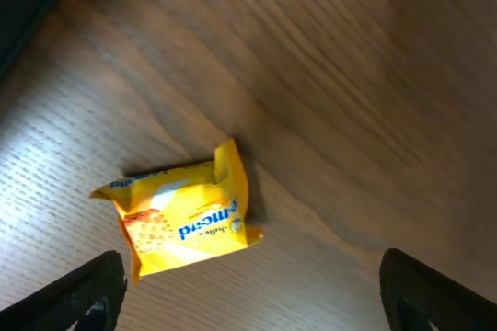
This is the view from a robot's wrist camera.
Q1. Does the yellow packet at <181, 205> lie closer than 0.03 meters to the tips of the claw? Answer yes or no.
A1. no

